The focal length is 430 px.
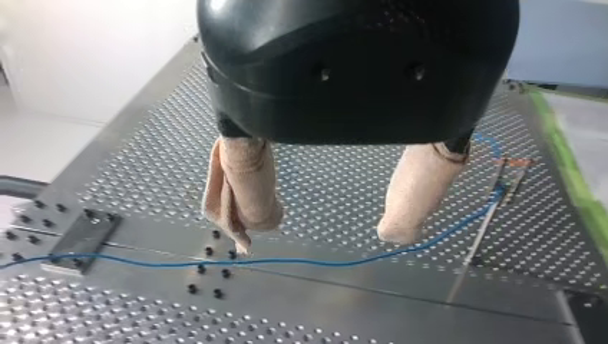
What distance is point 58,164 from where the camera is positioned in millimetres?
1692

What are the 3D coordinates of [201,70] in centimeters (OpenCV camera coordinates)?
(-23.5, -25.0, 95.1)

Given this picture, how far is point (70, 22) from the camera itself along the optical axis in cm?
160.9

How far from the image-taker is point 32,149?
68.55 inches

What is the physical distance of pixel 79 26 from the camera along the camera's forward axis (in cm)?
161.6

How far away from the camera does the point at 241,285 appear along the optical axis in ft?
1.686

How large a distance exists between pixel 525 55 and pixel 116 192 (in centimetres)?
105.5

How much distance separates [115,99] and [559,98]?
159.9cm

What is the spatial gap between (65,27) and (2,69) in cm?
68.1

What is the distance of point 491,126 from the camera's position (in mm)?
881

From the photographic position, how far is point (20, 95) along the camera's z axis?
1842 millimetres

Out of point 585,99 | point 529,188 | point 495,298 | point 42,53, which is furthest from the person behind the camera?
point 42,53

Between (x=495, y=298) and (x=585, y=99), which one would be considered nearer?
(x=495, y=298)

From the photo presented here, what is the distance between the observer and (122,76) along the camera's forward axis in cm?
173.0

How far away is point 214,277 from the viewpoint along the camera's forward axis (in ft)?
1.705

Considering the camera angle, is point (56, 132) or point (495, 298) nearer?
point (495, 298)

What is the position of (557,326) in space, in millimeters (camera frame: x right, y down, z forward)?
(290, 165, 511)

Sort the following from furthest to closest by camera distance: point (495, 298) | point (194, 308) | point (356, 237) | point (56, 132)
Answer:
point (56, 132) > point (356, 237) > point (495, 298) > point (194, 308)

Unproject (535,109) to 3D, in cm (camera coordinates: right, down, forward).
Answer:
(49.7, -16.7, 96.1)

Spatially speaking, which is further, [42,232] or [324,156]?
[324,156]

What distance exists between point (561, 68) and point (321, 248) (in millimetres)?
907

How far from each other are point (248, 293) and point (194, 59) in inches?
26.10

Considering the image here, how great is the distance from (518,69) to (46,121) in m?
1.850
